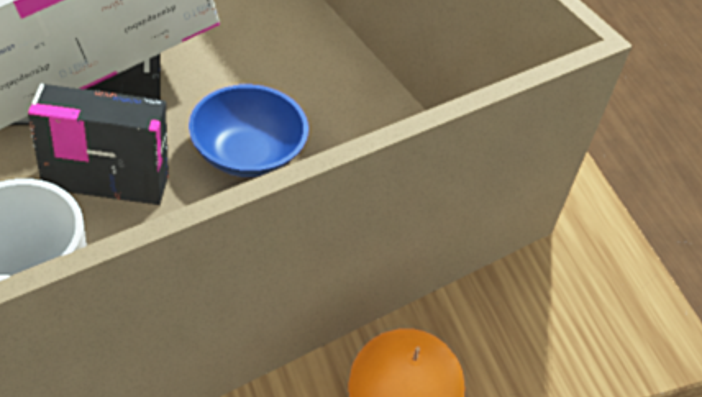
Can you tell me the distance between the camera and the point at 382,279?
59.2 cm

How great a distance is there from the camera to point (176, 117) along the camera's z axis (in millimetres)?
717

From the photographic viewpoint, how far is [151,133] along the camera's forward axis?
23.99 inches

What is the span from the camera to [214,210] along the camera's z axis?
0.451 metres

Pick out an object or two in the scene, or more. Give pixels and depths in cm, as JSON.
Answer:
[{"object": "bowl", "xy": [248, 130], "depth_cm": 71.1}]

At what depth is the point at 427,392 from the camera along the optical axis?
533mm

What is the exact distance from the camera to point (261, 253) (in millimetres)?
494
